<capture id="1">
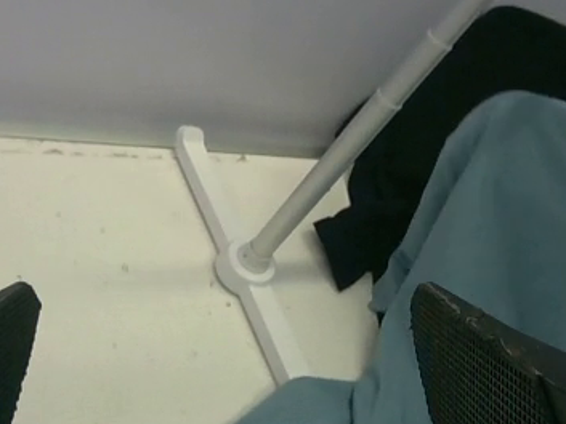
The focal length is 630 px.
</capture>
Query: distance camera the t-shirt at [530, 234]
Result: Measured from the camera, the t-shirt at [530, 234] is 58.2 cm away.
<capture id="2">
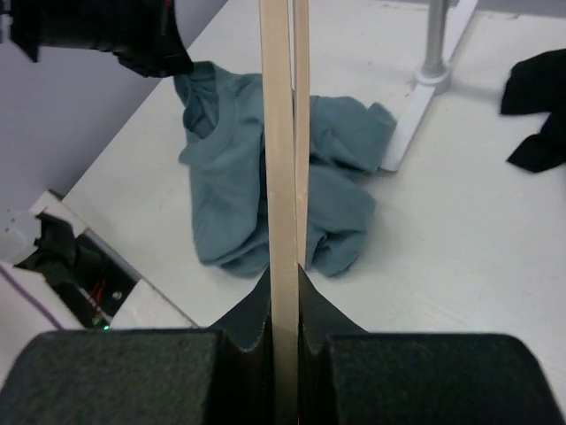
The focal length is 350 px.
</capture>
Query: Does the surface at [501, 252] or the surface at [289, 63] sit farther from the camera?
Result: Checking the surface at [501, 252] against the surface at [289, 63], the farther from the camera turns out to be the surface at [501, 252].
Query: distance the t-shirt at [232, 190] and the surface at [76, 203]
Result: A string stretched from the t-shirt at [232, 190] to the surface at [76, 203] would measure 46.7 cm.
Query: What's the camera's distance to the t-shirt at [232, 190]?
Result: Along the camera's viewing axis, the t-shirt at [232, 190] is 47.8 cm out.
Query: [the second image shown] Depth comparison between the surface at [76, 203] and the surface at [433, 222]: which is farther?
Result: Of the surface at [76, 203] and the surface at [433, 222], the camera is farther from the surface at [76, 203].
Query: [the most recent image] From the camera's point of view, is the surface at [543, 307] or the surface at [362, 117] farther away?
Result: Given the surface at [362, 117] and the surface at [543, 307], the farther one from the lens is the surface at [362, 117].
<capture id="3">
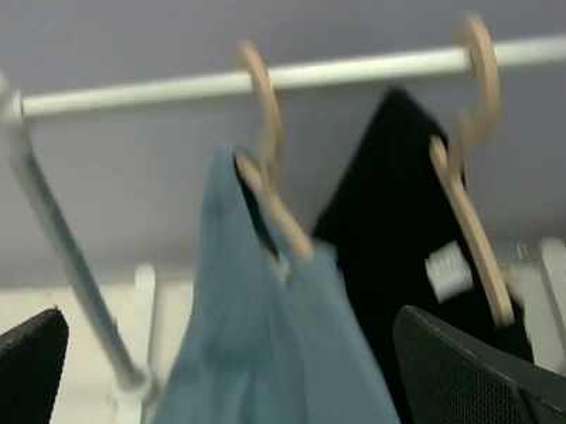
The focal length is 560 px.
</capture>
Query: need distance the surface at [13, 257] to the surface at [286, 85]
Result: Taking depth into account, the surface at [13, 257] and the surface at [286, 85] are 63.4 cm apart.
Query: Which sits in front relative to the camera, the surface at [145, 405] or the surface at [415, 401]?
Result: Between the surface at [145, 405] and the surface at [415, 401], the one that comes first in depth is the surface at [415, 401].
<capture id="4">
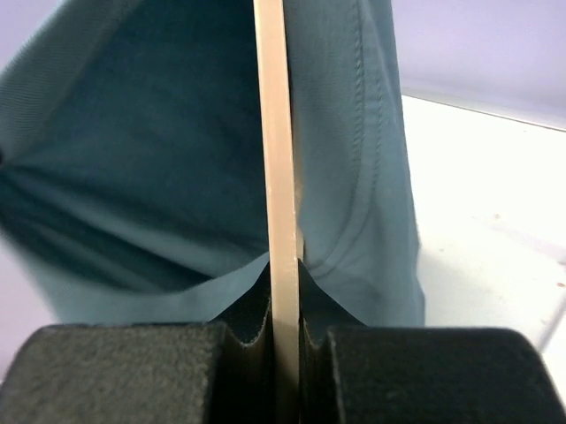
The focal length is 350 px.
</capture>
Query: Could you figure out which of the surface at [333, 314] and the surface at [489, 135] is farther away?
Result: Depth comparison of the surface at [333, 314] and the surface at [489, 135]: the farther is the surface at [489, 135].
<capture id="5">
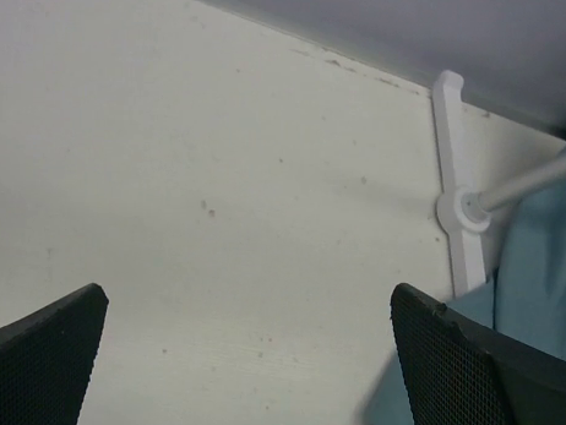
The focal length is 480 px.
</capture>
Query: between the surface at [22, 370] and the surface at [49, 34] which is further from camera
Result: Of the surface at [22, 370] and the surface at [49, 34], the more distant from the viewpoint is the surface at [49, 34].
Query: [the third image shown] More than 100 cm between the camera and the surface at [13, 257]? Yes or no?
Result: no
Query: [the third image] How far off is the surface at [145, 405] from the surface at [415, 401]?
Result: The estimated distance from the surface at [145, 405] to the surface at [415, 401] is 56.7 cm.
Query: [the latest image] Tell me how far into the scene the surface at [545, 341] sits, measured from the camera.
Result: The surface at [545, 341] lies at roughly 51.5 cm from the camera.
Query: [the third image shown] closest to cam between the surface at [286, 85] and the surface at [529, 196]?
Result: Comparing how far the surface at [286, 85] and the surface at [529, 196] are from the camera, the nearer is the surface at [286, 85].
